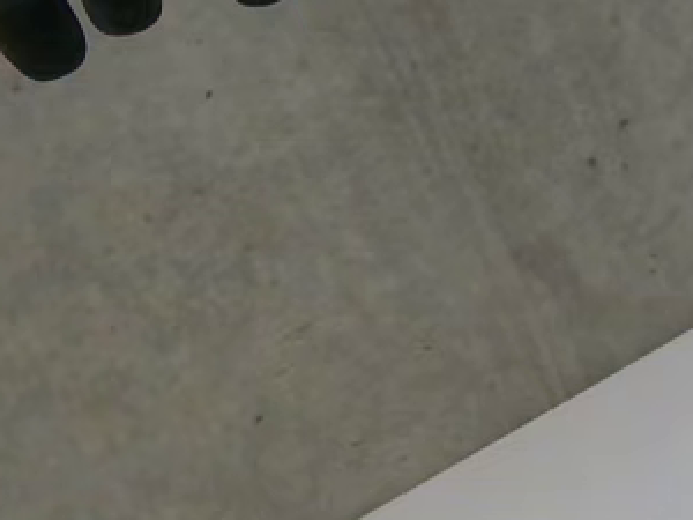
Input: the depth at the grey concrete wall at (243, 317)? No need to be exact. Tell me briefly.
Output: Maybe 25 inches.
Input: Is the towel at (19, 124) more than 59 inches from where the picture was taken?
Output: No towel in view, so I can't say.
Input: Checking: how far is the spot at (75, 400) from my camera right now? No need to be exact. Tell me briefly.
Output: Close to 25 inches.
